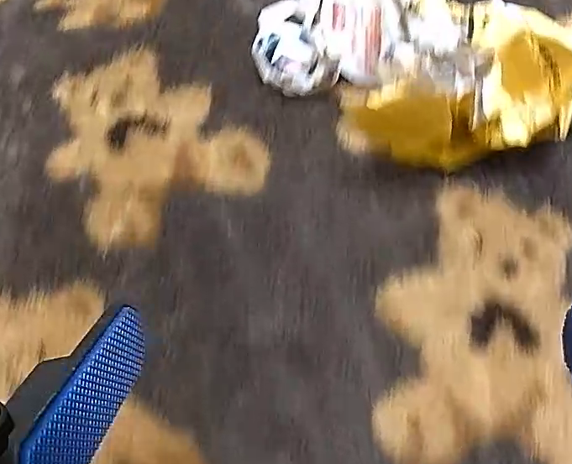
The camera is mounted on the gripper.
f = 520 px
Of the pair pixel <13, 437> and pixel <198, 278>, the one farther out is pixel <198, 278>.
The z-distance from the camera to pixel <63, 212> is 0.229 m.
The straight-line distance between pixel <198, 278> and pixel <13, 437> is 0.138 m.
The scene depth at pixel <22, 133> is 0.258 m.
Pixel <91, 62> and pixel <485, 70> differ in depth, and the closer of them is pixel <485, 70>.
Pixel <78, 33> sits 0.303 m from the camera.
Pixel <78, 33> and pixel <485, 70> are 0.255 m apart.
